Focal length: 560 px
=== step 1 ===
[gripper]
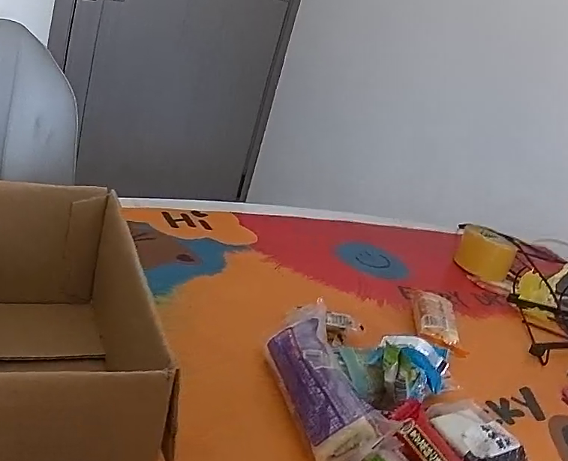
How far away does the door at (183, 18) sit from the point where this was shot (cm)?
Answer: Approximately 192.1 centimeters
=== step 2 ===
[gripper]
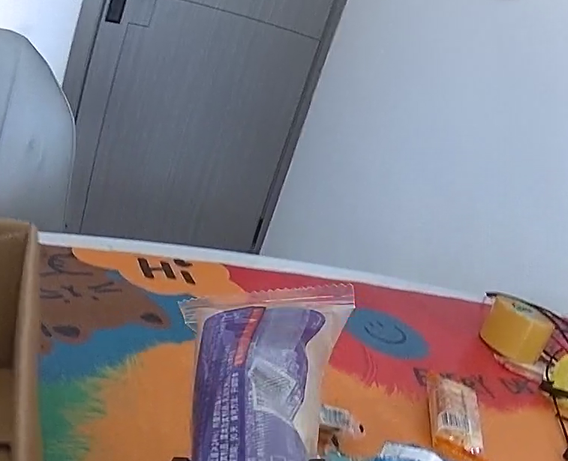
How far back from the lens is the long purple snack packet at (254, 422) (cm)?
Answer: Approximately 13.6 centimeters
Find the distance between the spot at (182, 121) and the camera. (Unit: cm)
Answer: Approximately 195.3 centimeters
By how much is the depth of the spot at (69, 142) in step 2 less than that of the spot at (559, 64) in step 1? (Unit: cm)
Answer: 17.9 centimeters
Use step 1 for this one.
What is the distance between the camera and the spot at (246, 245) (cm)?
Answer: Approximately 60.5 centimeters
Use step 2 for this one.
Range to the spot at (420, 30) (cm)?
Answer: Approximately 153.5 centimeters
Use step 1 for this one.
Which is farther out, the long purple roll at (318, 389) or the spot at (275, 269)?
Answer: The spot at (275, 269)
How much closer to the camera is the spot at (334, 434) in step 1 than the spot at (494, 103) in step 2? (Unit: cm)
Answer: 90.8 centimeters
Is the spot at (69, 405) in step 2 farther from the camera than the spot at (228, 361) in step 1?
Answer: No
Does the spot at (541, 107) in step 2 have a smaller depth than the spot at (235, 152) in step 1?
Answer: Yes
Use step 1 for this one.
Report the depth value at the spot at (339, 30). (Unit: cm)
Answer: Approximately 181.4 centimeters
